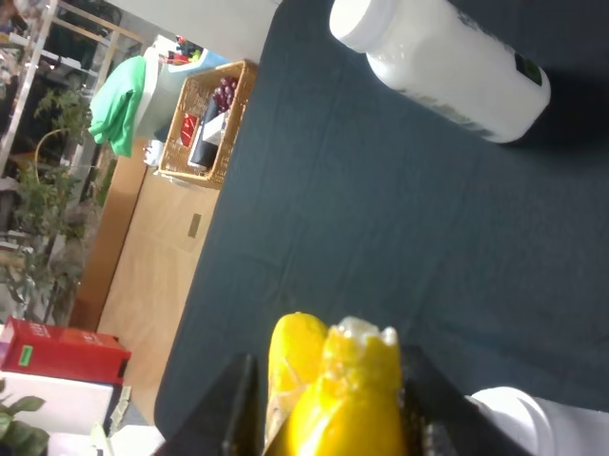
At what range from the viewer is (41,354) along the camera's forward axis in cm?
243.0

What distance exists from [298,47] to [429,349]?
0.438 m

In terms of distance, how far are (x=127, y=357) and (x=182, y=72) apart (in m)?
1.599

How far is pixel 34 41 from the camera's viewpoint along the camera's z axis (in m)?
3.410

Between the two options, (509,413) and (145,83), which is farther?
(145,83)

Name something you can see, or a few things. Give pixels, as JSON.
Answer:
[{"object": "banana", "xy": [333, 389]}]

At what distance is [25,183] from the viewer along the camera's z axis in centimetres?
331.9

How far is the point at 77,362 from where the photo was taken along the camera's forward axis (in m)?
2.498

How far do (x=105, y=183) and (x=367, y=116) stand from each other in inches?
108.95

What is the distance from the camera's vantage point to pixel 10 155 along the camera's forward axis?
3359 millimetres

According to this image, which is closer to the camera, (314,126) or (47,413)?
(314,126)

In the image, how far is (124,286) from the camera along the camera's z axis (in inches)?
110.06

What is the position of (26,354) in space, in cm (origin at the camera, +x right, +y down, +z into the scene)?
(-114.9, 51.7, 240.3)

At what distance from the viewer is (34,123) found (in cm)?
339.0

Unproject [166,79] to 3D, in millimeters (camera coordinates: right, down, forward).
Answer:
(-339, -363, 1411)

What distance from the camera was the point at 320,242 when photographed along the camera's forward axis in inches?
21.69

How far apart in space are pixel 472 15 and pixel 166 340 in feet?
6.565

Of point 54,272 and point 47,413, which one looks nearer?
point 47,413
